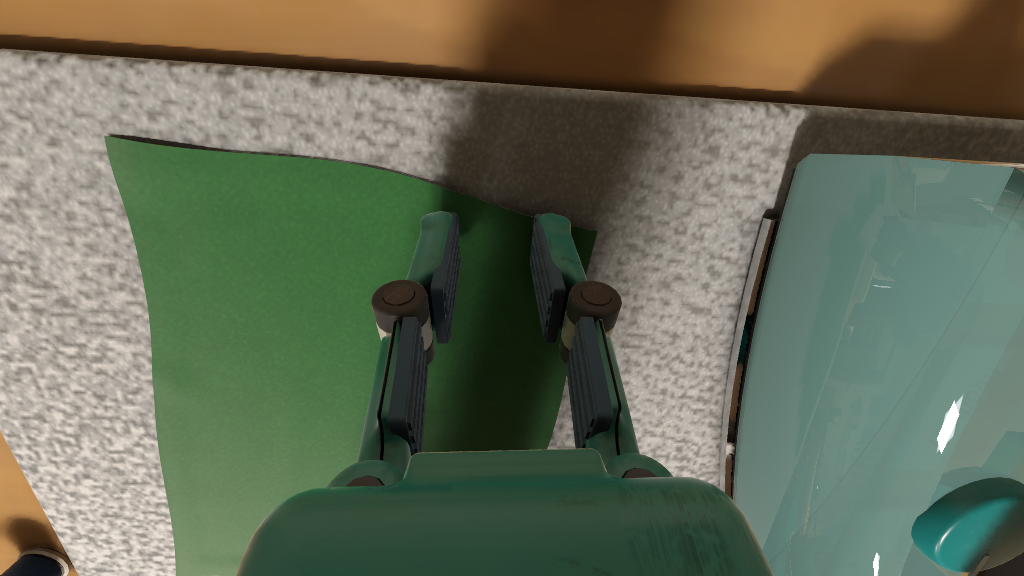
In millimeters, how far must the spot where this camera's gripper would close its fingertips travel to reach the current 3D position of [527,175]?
46

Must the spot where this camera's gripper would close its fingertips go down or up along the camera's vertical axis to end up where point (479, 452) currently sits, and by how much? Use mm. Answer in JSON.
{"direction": "down", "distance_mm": 37}

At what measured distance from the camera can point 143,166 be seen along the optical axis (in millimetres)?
146

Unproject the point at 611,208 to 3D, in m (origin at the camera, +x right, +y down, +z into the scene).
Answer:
(0.044, -0.036, 0.166)

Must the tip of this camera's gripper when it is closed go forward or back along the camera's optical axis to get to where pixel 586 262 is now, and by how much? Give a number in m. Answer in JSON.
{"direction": "forward", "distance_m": 0.036}

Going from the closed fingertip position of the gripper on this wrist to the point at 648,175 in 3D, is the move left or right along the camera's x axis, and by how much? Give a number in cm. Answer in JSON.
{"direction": "right", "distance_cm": 6.5}

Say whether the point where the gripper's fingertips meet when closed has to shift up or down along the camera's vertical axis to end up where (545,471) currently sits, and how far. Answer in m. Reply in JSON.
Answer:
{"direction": "down", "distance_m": 0.039}

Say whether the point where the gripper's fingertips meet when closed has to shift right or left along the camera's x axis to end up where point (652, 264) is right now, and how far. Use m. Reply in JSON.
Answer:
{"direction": "right", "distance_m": 0.072}

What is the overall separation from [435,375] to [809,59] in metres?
0.22

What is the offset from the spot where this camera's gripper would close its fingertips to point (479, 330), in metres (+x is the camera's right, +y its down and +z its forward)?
(-0.010, 0.030, 0.046)

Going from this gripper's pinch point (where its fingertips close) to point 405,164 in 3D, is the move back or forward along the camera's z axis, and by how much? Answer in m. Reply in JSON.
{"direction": "forward", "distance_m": 0.018}

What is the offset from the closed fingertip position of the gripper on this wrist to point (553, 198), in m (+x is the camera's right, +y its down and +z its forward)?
(0.024, -0.030, 0.027)

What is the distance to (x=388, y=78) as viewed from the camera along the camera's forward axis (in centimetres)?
14.5

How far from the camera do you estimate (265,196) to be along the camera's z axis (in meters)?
0.15

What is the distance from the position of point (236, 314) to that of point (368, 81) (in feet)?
0.40

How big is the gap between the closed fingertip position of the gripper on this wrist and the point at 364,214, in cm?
6.6

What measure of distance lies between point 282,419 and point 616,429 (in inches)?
7.33

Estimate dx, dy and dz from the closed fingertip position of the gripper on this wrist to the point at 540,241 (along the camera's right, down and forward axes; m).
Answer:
(0.016, -0.007, -0.007)

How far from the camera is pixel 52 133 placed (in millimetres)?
143

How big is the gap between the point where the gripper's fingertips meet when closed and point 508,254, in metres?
0.03
